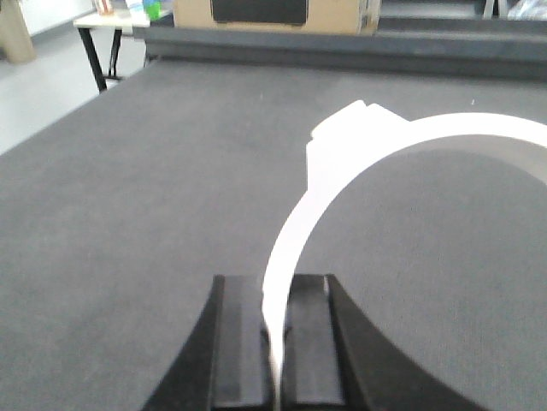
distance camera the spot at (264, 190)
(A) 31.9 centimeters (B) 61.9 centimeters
(B) 61.9 centimeters
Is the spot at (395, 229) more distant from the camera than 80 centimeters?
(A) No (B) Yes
(A) No
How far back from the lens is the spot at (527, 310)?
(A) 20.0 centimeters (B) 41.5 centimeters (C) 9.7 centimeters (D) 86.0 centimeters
(B) 41.5 centimeters
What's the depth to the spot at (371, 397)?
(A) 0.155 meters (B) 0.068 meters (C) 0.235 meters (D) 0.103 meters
(B) 0.068 meters
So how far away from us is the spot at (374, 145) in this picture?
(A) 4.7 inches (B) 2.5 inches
(A) 4.7 inches
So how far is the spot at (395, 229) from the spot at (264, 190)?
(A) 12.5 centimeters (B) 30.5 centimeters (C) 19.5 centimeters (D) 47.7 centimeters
(C) 19.5 centimeters
